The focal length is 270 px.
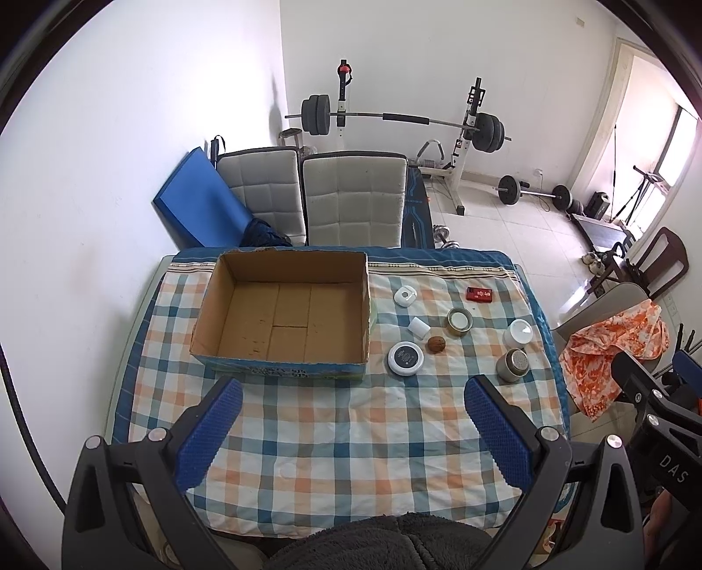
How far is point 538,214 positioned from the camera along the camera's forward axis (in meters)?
2.10

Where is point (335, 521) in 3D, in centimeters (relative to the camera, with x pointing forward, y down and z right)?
(35.9, 40.1, -3.1)

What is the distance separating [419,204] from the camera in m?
1.75

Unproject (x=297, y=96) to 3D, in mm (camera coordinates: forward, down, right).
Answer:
(1655, -1585, -437)

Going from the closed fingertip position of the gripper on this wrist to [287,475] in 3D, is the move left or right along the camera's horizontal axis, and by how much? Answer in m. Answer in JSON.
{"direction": "left", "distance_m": 0.119}

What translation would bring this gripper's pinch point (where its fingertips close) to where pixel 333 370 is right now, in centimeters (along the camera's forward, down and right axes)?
(34.6, 9.8, -3.5)

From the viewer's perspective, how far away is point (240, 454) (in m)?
0.42

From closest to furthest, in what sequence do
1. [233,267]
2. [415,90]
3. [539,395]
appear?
[539,395], [233,267], [415,90]

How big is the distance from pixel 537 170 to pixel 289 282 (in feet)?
9.05

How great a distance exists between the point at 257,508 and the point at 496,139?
2.23 metres

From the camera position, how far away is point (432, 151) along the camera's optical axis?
6.660 ft

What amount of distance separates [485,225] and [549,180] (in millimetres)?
1234

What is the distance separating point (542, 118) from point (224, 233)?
2.64 m

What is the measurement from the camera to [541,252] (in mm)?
1801

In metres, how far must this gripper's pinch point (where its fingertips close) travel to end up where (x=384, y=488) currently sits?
0.41

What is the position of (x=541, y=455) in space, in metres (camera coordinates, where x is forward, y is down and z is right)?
(0.053, 0.046, 0.054)

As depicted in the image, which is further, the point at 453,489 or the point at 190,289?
the point at 190,289

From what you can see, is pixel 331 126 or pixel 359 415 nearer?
pixel 359 415

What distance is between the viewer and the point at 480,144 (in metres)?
1.58

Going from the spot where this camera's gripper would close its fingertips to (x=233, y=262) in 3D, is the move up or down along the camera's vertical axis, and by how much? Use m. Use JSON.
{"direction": "up", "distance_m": 0.118}

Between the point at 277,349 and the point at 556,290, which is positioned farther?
the point at 556,290

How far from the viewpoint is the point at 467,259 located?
701 mm

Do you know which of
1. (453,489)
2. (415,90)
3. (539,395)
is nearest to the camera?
(453,489)

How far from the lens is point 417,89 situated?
155.9 centimetres

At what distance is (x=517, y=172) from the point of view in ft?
6.95

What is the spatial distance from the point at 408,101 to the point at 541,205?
1.72 meters

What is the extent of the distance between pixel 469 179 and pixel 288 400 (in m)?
2.58
